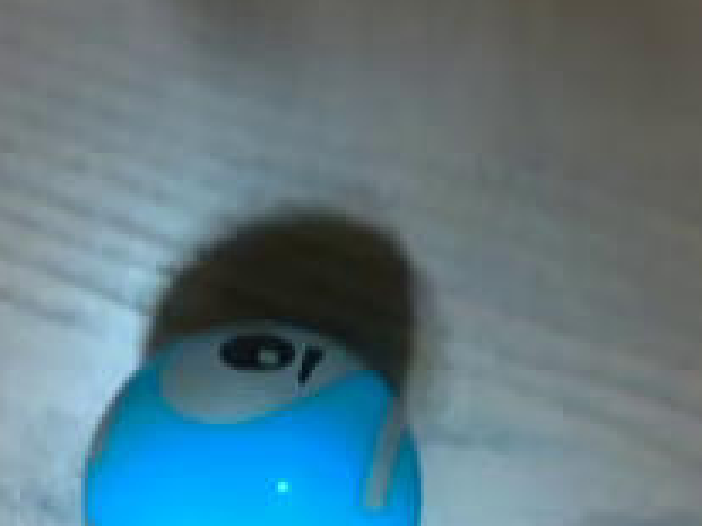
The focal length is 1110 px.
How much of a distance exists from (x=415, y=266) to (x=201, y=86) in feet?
0.173

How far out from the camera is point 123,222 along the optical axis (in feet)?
0.699

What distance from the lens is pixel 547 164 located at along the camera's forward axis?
20.9 cm

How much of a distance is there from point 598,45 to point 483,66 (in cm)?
2.1

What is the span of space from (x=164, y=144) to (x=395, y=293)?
5.3 centimetres

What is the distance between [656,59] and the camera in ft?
0.668

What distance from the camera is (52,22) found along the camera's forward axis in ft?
0.664

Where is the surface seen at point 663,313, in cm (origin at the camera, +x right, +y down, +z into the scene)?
(6.2, 1.0, 21.8)

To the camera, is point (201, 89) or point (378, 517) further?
point (201, 89)

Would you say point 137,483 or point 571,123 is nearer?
point 137,483

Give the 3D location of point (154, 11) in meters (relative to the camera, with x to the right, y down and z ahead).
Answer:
(-0.035, -0.045, 0.202)

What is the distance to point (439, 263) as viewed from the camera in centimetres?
21.5

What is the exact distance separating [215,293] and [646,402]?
0.294 ft

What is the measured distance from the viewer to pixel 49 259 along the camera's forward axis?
0.215 metres

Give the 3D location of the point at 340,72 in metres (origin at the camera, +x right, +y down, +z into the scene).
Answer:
(-0.002, -0.035, 0.205)

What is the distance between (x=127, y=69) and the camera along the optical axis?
20.5 cm

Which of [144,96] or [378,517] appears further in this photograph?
[144,96]

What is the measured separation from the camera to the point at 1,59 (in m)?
0.204

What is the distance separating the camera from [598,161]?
20.9 centimetres

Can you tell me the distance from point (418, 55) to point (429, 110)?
1.0 centimetres
